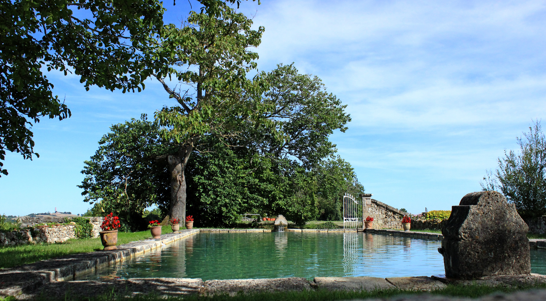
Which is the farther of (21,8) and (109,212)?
(109,212)

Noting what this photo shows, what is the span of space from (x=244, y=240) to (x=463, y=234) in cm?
974

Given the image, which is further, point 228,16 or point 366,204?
point 366,204

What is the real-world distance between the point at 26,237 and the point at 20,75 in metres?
5.57

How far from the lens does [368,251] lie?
983 cm

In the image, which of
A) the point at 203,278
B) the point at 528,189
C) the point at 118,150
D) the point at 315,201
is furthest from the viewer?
the point at 315,201

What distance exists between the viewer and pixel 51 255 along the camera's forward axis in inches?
269

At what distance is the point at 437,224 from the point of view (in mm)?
16938

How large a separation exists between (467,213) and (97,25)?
740cm

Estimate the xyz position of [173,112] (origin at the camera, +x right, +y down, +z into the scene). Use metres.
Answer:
(-4.53, -1.74, 15.90)

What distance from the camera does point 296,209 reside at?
22.2m

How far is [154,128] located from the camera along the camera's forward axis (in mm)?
20266

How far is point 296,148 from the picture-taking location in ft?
77.2

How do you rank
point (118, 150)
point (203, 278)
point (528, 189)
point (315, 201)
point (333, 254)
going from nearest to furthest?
1. point (203, 278)
2. point (333, 254)
3. point (528, 189)
4. point (118, 150)
5. point (315, 201)

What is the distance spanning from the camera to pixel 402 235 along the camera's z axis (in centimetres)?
1559

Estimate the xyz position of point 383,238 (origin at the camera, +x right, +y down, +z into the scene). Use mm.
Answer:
(4648, 3694, 14672)

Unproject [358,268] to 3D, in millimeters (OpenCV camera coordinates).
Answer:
(1693, 2346, 6957)

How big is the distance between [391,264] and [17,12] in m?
8.53

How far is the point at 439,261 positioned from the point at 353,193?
41452 mm

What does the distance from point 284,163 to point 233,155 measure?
3.36 meters

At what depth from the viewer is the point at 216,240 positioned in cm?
1340

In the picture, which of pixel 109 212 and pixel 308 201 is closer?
pixel 109 212

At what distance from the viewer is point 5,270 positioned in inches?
204
